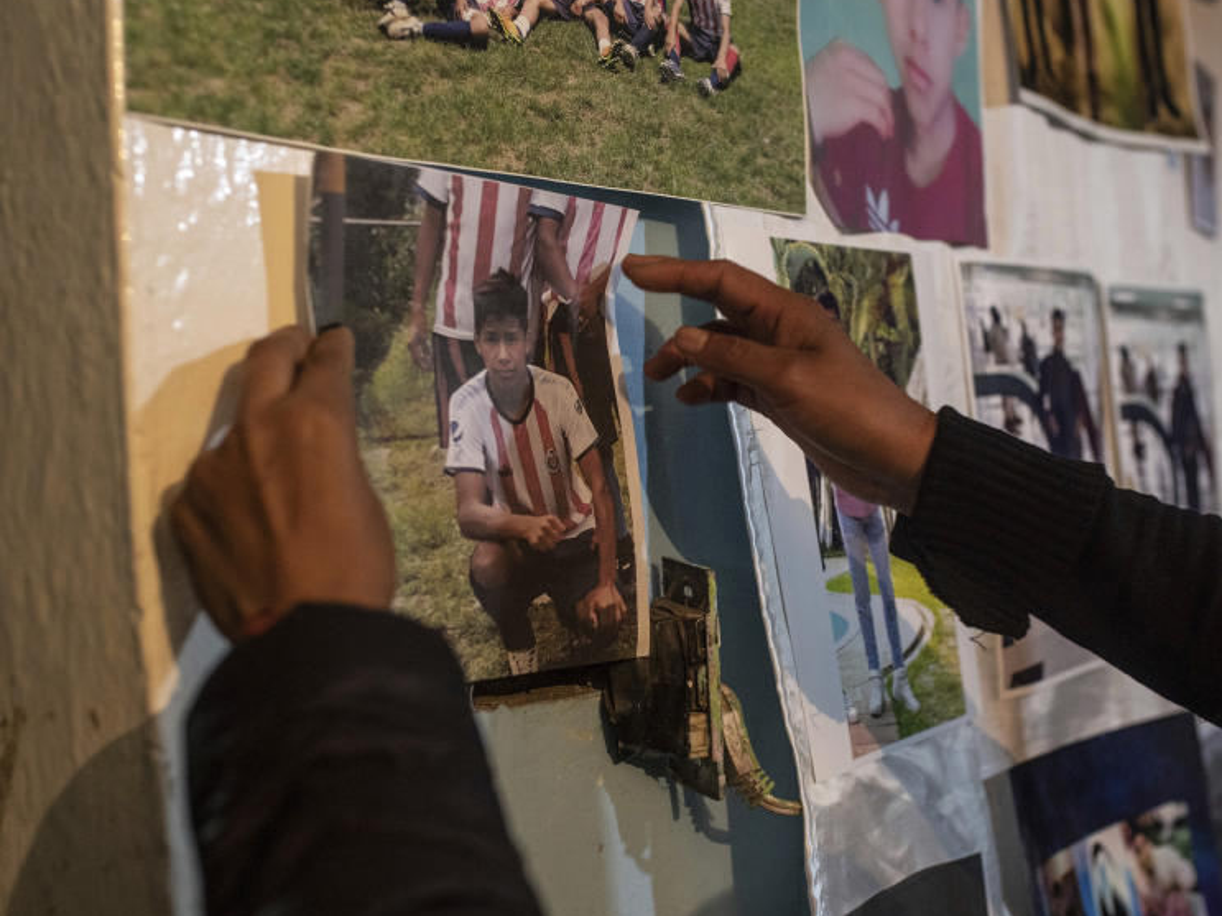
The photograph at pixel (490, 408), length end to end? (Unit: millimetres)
About 210 mm.
